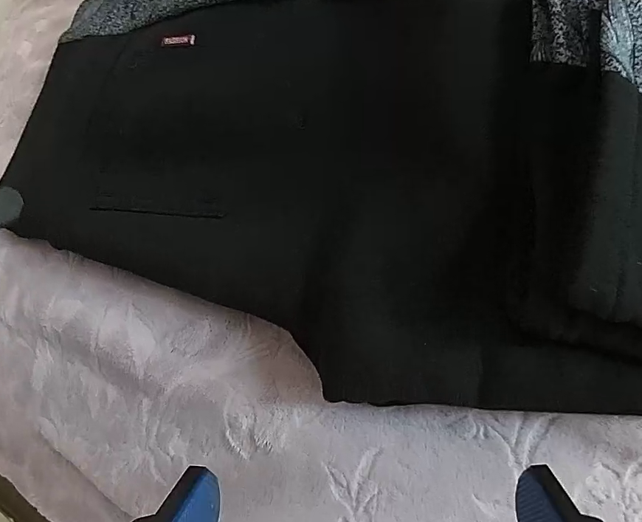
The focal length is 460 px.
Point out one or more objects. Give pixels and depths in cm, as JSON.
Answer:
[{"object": "bedspread", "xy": [378, 500], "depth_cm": 16.4}, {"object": "pants", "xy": [451, 182], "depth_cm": 16.6}]

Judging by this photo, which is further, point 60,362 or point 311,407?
point 60,362

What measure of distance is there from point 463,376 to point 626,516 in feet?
0.30

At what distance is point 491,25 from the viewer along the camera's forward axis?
161 millimetres

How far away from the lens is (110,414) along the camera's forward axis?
22.3 cm

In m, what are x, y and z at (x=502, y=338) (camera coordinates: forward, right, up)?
(0.149, 0.064, -0.026)

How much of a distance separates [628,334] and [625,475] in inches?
2.30

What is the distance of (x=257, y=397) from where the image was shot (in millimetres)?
191

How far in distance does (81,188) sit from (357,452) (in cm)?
22.3

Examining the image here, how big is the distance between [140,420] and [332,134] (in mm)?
169

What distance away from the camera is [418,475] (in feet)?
0.53

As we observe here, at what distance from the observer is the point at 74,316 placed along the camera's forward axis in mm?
245

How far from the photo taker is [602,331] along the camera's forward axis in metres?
0.13

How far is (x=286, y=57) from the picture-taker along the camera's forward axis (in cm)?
20.7

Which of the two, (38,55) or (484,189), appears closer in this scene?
(484,189)

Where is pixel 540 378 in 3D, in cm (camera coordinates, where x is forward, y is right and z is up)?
(14.3, 7.7, -3.9)

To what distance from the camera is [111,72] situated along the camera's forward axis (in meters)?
0.26

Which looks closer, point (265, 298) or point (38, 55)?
point (265, 298)
